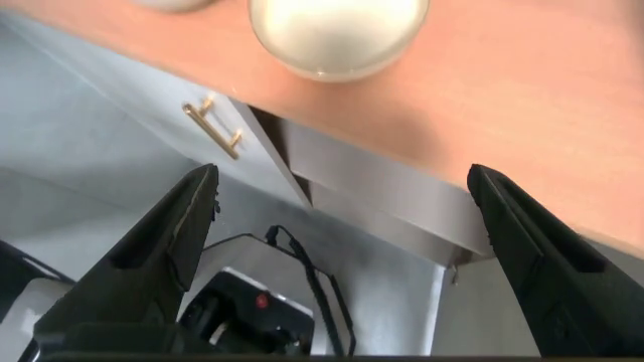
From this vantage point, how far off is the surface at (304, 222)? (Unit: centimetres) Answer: Looks like 100.3 cm.
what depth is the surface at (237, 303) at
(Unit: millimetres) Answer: That's 830 mm.
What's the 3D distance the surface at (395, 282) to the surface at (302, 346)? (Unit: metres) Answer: 0.310 m or so.
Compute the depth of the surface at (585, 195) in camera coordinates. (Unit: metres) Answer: Estimated at 0.229 m.
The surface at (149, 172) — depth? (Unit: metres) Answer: Depth: 0.859 m.
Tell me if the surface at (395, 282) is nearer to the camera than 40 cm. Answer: No
